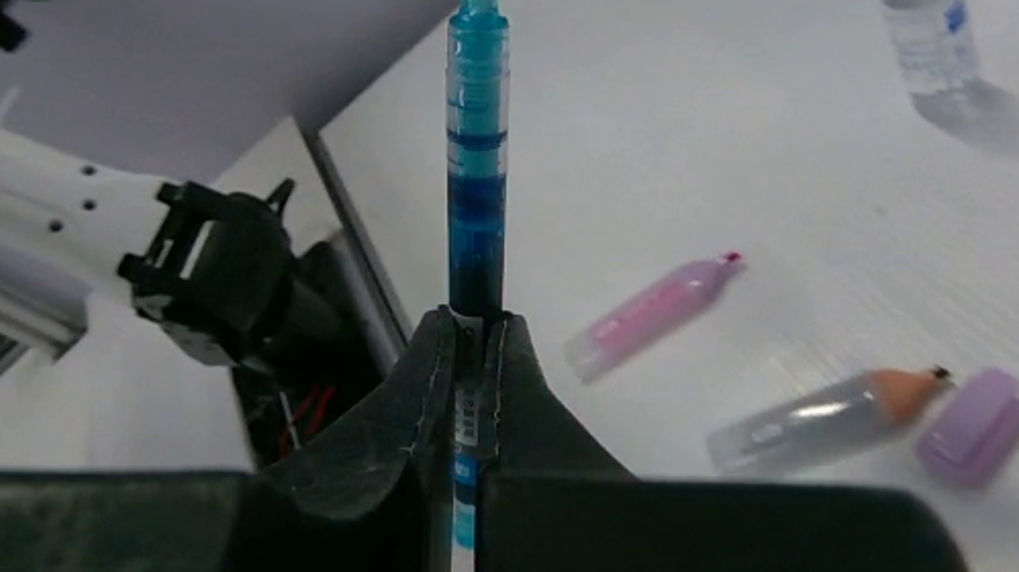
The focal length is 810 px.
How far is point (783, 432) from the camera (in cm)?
34.3
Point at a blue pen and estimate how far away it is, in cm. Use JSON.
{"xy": [478, 31], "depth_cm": 11.9}
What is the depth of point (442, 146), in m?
0.609
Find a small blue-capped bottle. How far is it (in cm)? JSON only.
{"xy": [924, 1], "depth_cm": 34.0}
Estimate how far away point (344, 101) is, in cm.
76.7
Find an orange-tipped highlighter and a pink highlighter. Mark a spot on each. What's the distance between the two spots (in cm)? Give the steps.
Orange-tipped highlighter: at (864, 409), depth ≈ 33.0 cm
Pink highlighter: at (674, 299), depth ≈ 41.3 cm
Difference in the image plane ≈ 7.3 cm
Depth difference = 41.3 - 33.0 = 8.3 cm
Straight-line distance = √(difference in the image plane² + depth difference²) = √(7.3² + 8.3²) = 11.1 cm
